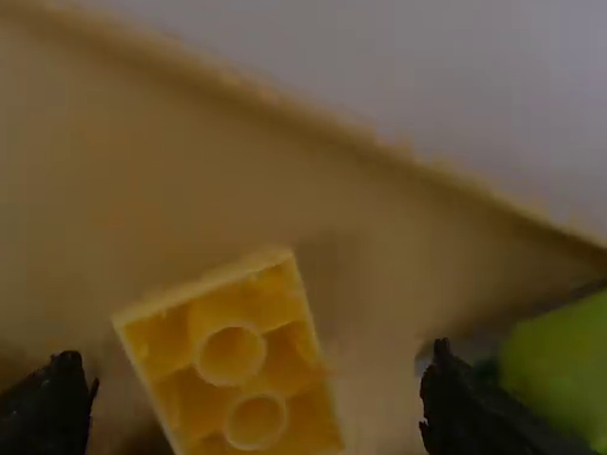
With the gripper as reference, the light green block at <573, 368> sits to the right.
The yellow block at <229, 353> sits 0.9 cm from the gripper's fingertips.
